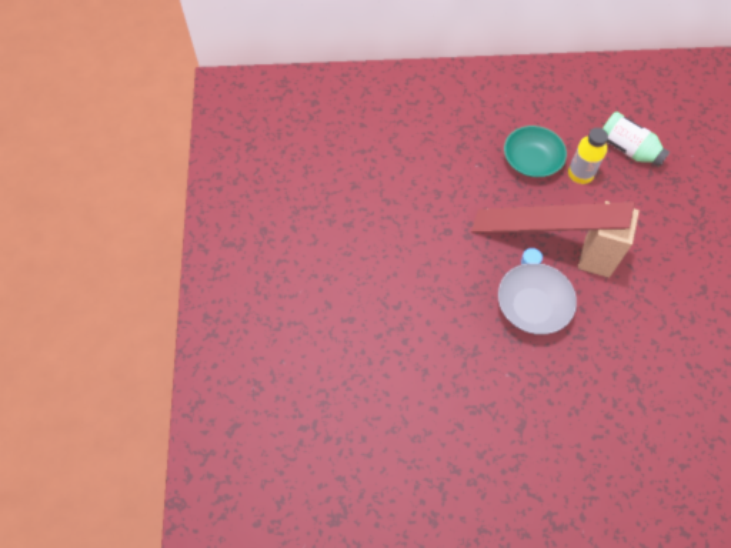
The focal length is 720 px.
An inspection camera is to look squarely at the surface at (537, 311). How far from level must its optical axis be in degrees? About 90 deg
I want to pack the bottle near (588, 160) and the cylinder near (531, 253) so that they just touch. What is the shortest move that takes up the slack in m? About 0.17 m
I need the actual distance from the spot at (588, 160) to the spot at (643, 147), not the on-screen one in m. About 0.11 m
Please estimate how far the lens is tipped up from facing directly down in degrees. About 27 deg
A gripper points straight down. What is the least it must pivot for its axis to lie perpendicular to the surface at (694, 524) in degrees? About 0 deg
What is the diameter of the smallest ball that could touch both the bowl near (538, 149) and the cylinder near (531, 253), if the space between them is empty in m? About 0.14 m
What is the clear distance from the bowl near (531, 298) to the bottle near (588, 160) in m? About 0.19 m
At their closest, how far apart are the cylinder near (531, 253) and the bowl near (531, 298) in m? About 0.01 m
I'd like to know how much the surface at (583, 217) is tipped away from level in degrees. About 32 deg
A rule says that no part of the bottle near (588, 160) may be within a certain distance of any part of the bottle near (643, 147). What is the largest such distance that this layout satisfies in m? About 0.05 m
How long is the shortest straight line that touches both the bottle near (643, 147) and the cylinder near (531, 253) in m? About 0.26 m
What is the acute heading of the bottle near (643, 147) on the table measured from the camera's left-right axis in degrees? About 41 deg
